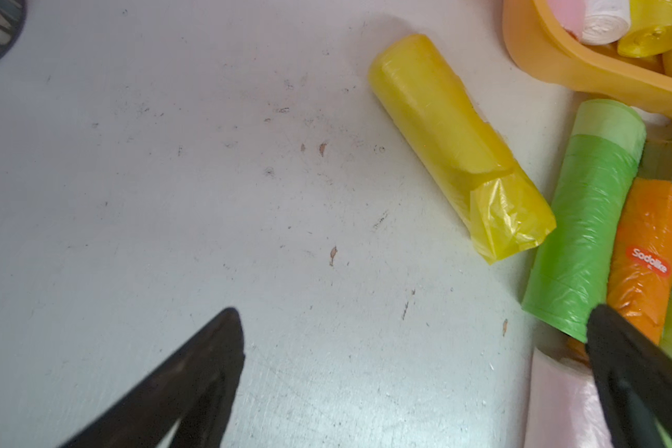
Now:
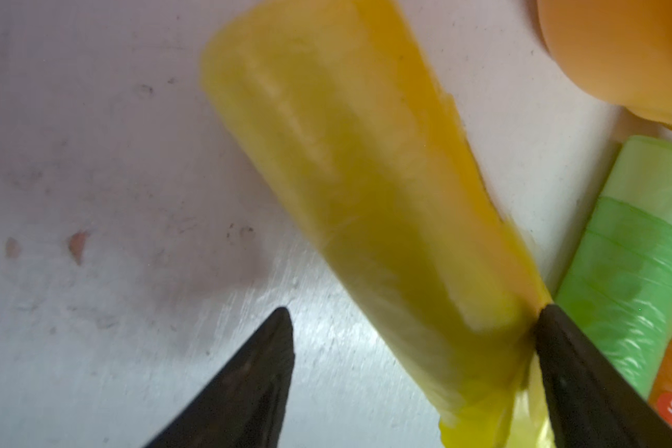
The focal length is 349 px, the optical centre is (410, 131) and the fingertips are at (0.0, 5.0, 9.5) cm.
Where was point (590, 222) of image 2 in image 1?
[564, 155]
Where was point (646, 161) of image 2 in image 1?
[587, 111]
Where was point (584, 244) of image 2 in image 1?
[562, 167]
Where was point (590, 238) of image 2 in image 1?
[563, 160]
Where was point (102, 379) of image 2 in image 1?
[327, 208]
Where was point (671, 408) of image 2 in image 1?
[634, 253]
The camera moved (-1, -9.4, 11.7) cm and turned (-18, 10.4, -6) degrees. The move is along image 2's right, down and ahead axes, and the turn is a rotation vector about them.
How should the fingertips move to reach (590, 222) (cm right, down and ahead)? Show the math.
Match in image 1: (564, 155)
Lens distortion: small
Without the rotation = (564, 155) rotated by (18, -10.4, 6) degrees = (498, 58)
Disparity in y = 58 - 222 = -164 px
Pixels from centre = 58 - 131 = -73 px
Depth = (focal length × move down - pixels from centre × move ahead) / disparity = (349 × (-9.4) - (-73) × 11.7) / (-164) = (-3280.6 - (-854.1)) / (-164) = -2426.5 / (-164) = 14.8 cm
Right of the camera ≈ 7.6 cm
Down from the camera ≈ 3.6 cm
Offset = (right, down, depth) - fingertips = (7.6, 3.6, 14.8) - (0.0, 5.0, 9.5) = (7.6, -1.4, 5.3) cm
Between the fingers? no
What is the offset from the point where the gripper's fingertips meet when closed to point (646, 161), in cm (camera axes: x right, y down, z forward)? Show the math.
Match in image 1: (587, 111)
Lens distortion: small
Without the rotation = (587, 111) rotated by (18, -10.4, 6) degrees = (528, 17)
Disparity in y = 17 - 161 = -144 px
Pixels from centre = 17 - 131 = -114 px
Depth = (focal length × move down - pixels from centre × move ahead) / disparity = (349 × (-9.4) - (-114) × 11.7) / (-144) = (-3280.6 - (-1333.8)) / (-144) = -1946.8 / (-144) = 13.5 cm
Right of the camera = (x - centre x) × depth / focal length = (646 - 410) × 13.5 / 349 = 9.1 cm
Down from the camera = (y - centre y) × depth / focal length = (161 - 131) × 13.5 / 349 = 1.2 cm
Offset = (right, down, depth) - fingertips = (9.1, 1.2, 13.5) - (0.0, 5.0, 9.5) = (9.1, -3.8, 4.0) cm
Between the fingers? no
